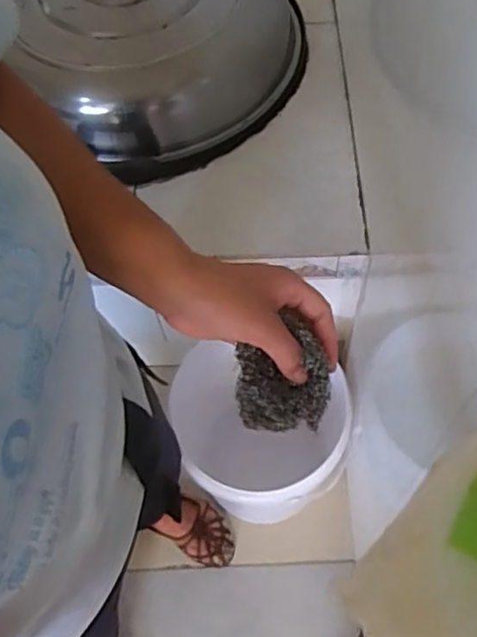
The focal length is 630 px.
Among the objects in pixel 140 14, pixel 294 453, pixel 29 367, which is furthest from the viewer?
pixel 294 453

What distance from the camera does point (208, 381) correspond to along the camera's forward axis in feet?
3.742

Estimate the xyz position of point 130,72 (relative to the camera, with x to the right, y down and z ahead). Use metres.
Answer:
(-0.156, -0.358, 0.887)

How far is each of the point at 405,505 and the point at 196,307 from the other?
91.9cm

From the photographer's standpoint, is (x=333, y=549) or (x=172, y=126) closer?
(x=172, y=126)

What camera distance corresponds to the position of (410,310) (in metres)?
1.079

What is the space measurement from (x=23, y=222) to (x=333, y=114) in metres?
0.806

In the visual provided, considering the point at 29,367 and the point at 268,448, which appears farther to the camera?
the point at 268,448

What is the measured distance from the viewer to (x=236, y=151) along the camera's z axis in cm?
98.6

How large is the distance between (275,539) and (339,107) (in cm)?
81.6

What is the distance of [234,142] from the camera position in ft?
3.252

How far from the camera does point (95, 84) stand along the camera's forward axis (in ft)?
2.896

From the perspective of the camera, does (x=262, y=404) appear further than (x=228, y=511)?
No

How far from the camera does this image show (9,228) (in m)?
0.275

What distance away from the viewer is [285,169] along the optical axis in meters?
0.960

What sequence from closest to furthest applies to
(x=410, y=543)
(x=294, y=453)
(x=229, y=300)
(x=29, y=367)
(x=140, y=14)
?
(x=29, y=367) → (x=229, y=300) → (x=140, y=14) → (x=294, y=453) → (x=410, y=543)

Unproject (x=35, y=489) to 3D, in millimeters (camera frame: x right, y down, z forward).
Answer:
(-106, 88, 353)

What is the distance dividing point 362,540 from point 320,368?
870 mm

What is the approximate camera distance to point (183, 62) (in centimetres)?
91.9

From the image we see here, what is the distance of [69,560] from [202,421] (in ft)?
2.340

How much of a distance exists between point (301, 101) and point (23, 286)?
840mm

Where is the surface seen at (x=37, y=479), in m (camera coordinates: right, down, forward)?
(-0.106, 0.083, 0.354)

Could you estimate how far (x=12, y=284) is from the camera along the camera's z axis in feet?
0.907
